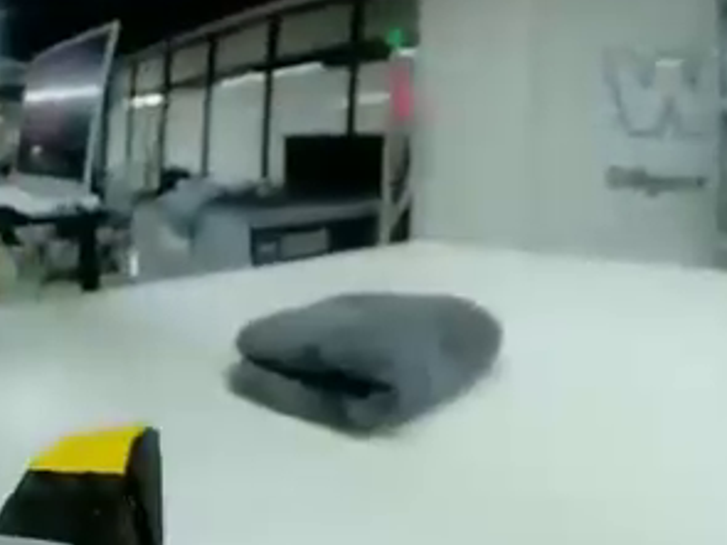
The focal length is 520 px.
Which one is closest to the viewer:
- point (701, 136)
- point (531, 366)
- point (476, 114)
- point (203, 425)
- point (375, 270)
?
point (203, 425)

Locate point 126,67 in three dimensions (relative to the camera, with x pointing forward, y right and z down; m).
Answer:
(6.121, -3.266, -2.583)

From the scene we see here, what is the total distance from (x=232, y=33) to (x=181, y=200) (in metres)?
3.174

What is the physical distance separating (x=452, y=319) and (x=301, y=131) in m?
4.241

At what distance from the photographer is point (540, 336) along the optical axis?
56.1cm

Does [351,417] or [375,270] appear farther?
[375,270]

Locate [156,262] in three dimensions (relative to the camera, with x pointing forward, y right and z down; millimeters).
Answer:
(2661, -1115, -27)

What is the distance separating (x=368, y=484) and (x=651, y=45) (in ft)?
9.043

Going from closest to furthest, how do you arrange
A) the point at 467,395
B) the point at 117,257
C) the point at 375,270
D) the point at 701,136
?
the point at 467,395, the point at 375,270, the point at 701,136, the point at 117,257

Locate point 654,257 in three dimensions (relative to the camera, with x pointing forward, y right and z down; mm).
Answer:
(2414, 1494, -45)

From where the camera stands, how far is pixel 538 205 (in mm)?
2755

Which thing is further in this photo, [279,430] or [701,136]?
[701,136]

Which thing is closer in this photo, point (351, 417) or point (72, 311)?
point (351, 417)

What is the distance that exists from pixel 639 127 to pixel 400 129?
132.6cm

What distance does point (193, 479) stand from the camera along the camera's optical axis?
0.945ft

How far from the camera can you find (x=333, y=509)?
27.0 centimetres

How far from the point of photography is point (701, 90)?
211.5 centimetres

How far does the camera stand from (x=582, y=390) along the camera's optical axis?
41.3cm

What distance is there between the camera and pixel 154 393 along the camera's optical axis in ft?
1.322

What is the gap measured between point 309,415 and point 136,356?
0.211 metres

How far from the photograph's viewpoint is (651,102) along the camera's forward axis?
2.290 metres

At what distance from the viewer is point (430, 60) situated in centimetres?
283.9

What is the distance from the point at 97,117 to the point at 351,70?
3703mm
